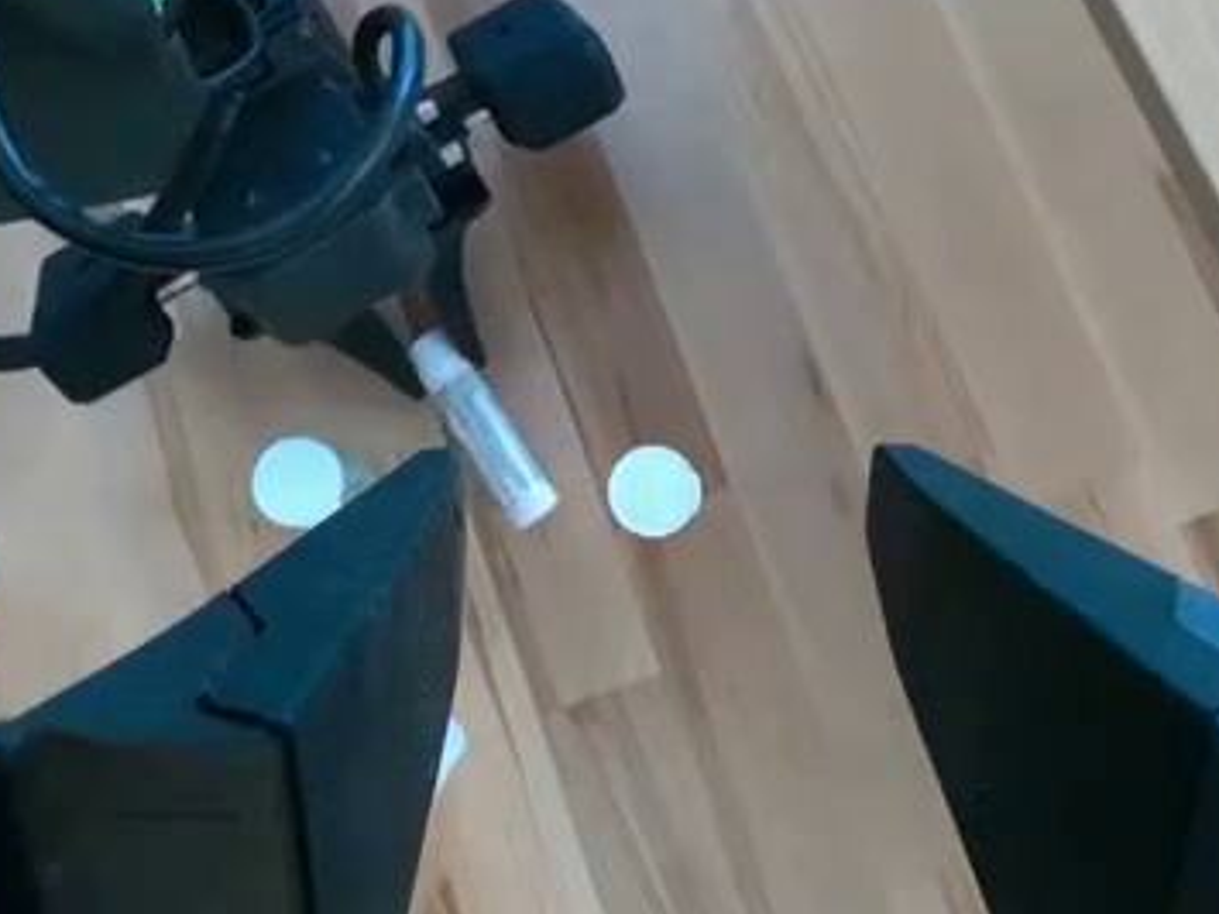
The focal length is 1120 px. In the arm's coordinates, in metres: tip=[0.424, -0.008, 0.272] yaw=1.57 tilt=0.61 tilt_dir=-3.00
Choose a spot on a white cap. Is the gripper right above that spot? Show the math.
White cap: pixel (650, 475)
Spot straight below the gripper: (695, 552)
Offset right in the picture ≈ -0.012 m
Offset up in the picture ≈ 0.021 m
Picture right, in the arm's axes = (cos(yaw), sin(yaw)) = (cos(1.57), sin(1.57)) = (0.001, 1.000)
Picture up, in the arm's axes = (-sin(yaw), cos(yaw)) = (-1.000, 0.001)
Move = offset right × picture right + offset up × picture up = -0.012 × (0.001, 1.000) + 0.021 × (-1.000, 0.001) = (-0.021, -0.012) m
New position = tip + move = (0.424, -0.008) + (-0.021, -0.012) = (0.403, -0.020) m
Length of the move = √((-0.021)² + (-0.012)²) = 0.024 m
Lined up (within 0.02 m)? 0.024 ≥ 0.02, so no
